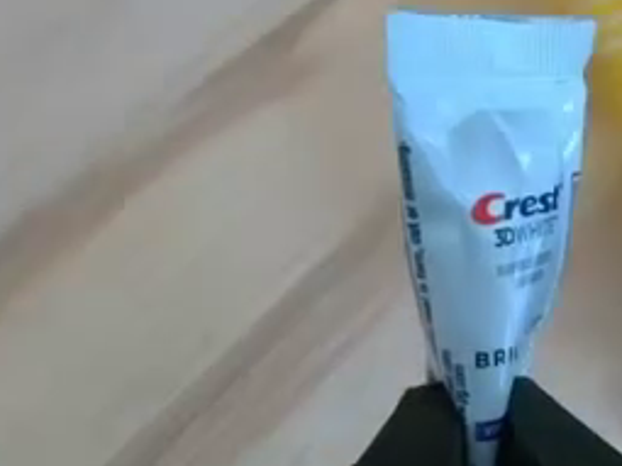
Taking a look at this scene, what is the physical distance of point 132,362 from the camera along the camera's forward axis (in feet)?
0.533

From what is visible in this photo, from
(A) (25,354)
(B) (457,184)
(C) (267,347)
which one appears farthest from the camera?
(C) (267,347)

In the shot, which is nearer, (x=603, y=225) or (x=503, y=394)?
(x=503, y=394)

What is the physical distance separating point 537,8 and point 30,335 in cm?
14.9

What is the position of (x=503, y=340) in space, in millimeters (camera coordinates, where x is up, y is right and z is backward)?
(-13, 23, -90)

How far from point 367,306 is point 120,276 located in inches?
2.25

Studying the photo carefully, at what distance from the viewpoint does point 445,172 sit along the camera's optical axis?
8.9 centimetres

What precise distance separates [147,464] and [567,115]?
113 millimetres

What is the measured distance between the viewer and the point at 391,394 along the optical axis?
190 mm

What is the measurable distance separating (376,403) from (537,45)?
0.376 ft

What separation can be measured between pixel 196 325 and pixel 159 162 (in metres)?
0.034

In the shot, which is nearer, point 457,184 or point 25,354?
point 457,184

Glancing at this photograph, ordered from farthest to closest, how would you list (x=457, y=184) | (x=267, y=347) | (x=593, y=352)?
(x=593, y=352) > (x=267, y=347) > (x=457, y=184)

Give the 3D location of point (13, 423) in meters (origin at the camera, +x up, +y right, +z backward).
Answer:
(-0.036, -0.055, -0.153)

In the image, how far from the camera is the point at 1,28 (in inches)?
5.94

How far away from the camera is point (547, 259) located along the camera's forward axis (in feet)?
0.305

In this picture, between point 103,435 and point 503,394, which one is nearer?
point 503,394

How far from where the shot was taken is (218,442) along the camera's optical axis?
0.560 feet

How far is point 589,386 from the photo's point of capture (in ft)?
0.725

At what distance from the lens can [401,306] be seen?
19.1cm

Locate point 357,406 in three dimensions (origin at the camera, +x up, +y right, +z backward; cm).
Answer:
(-4.1, 1.1, -18.6)

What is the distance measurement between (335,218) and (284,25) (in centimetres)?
4.4

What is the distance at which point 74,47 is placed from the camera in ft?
0.514
